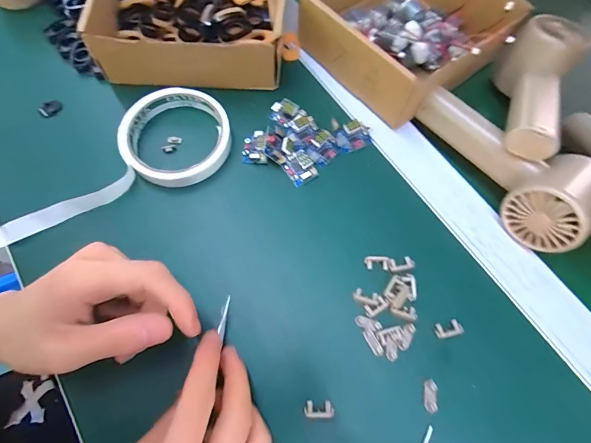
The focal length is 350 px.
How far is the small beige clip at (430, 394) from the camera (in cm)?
23.6
